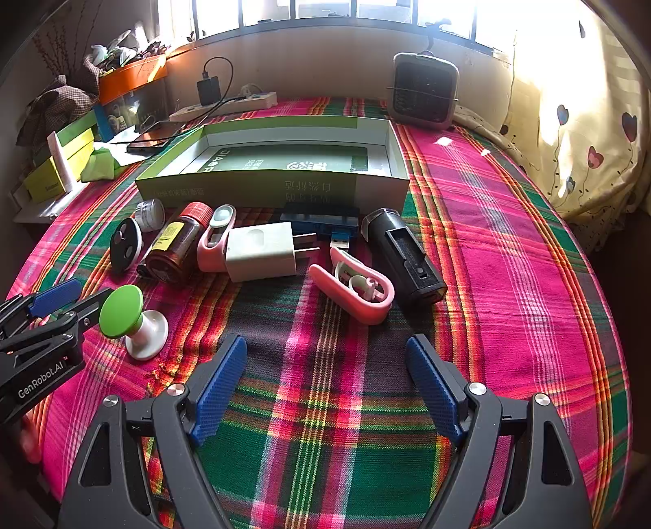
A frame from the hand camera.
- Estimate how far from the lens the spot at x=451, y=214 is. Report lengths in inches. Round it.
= 8
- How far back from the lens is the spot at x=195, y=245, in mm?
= 142
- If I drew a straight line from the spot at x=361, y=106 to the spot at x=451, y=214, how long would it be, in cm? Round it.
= 38
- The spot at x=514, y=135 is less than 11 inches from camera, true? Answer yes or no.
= No.
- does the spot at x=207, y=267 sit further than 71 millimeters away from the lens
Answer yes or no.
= Yes.
